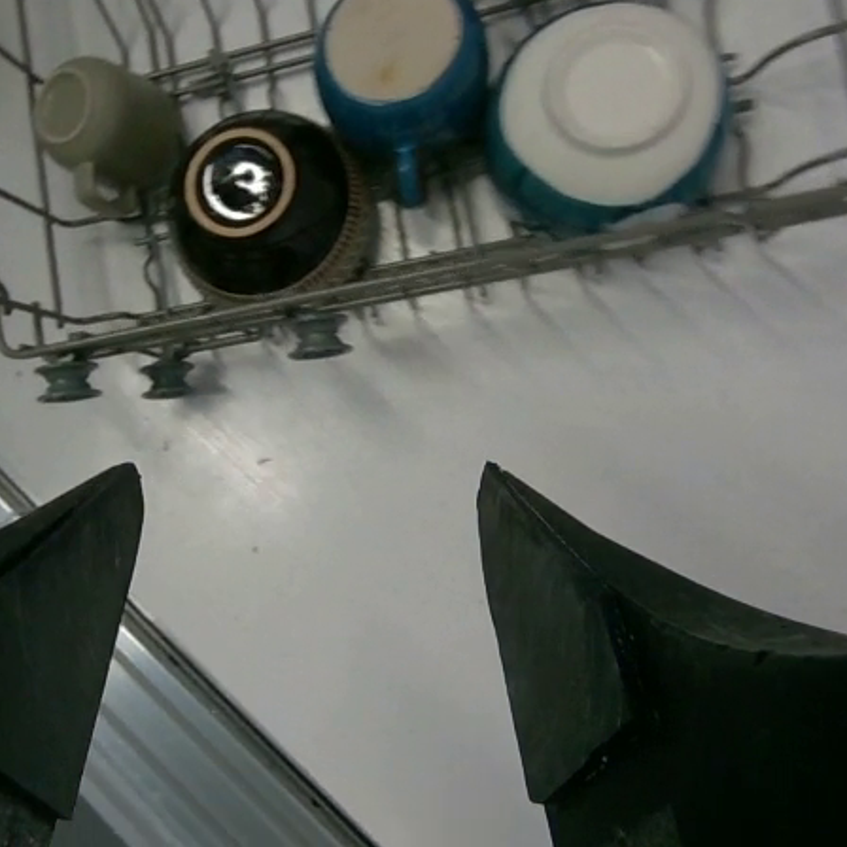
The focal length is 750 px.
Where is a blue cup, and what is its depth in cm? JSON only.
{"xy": [403, 63], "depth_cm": 33.5}
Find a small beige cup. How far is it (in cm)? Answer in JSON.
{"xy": [104, 121], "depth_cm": 38.0}
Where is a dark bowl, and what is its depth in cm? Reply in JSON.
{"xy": [273, 205], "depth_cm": 34.6}
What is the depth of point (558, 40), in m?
0.33
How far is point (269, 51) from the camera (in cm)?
42.5
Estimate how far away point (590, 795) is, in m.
0.08
